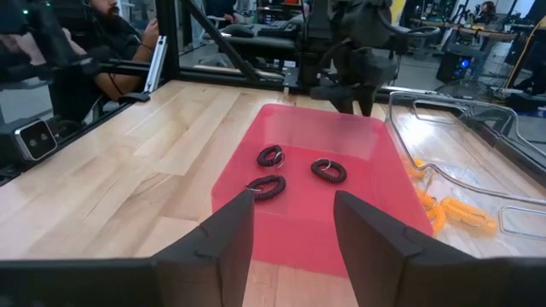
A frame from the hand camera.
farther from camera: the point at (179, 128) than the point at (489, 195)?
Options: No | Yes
Yes
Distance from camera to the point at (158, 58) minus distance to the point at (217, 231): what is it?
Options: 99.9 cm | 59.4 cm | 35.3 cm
59.4 cm
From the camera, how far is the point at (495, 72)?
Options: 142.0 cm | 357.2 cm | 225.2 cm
357.2 cm
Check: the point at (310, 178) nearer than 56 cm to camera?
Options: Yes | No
Yes
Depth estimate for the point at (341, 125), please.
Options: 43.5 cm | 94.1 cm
43.5 cm
